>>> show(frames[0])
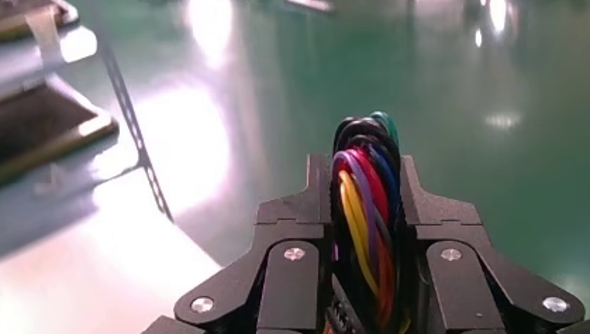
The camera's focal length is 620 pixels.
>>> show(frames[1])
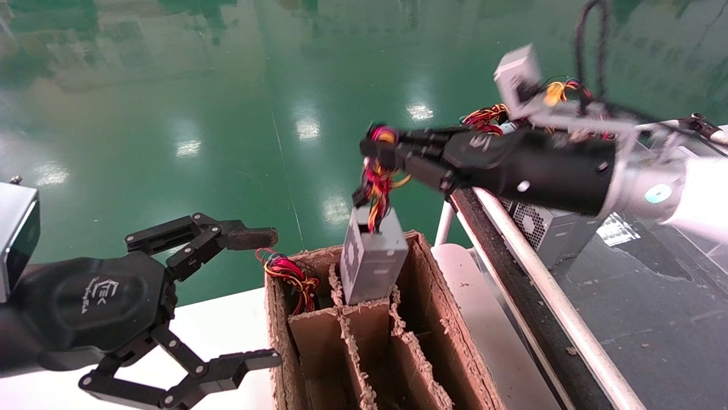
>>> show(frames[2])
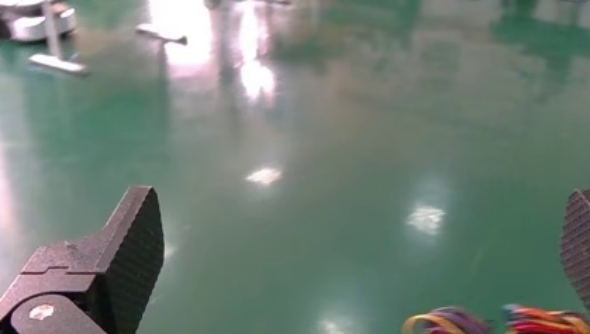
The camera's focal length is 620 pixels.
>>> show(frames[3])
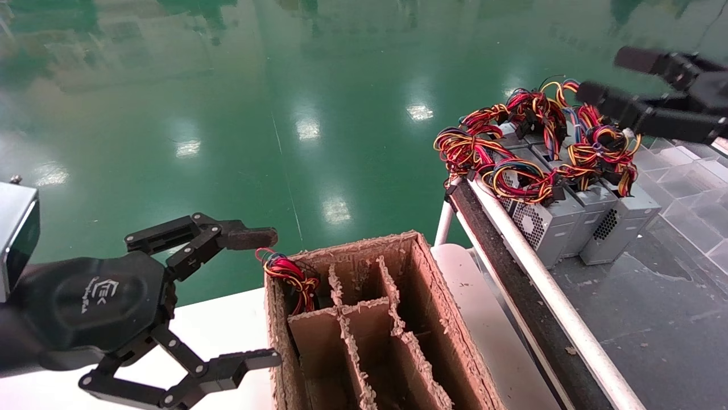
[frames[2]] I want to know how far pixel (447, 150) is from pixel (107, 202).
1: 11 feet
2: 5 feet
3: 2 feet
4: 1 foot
2
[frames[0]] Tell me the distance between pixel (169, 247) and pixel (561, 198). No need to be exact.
5 feet
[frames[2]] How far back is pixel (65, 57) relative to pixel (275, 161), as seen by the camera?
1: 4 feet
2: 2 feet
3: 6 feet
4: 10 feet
1
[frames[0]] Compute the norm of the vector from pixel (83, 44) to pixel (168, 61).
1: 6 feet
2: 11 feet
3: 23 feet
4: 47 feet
1
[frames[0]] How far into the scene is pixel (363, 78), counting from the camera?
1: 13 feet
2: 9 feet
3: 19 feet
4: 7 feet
2
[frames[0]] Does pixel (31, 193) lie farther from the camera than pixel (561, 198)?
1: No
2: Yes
1
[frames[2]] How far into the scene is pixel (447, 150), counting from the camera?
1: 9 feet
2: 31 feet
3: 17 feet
1
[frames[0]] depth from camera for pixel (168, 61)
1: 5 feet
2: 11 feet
2
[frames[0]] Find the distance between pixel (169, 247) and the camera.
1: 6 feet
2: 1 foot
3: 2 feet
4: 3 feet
4
